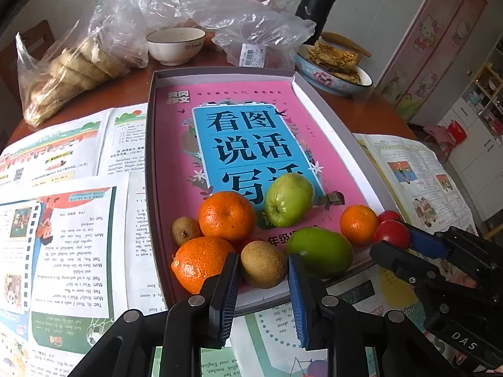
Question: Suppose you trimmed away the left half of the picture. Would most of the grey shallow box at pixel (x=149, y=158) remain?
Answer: No.

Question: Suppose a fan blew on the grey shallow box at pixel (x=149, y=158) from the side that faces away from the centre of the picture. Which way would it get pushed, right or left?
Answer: Right.

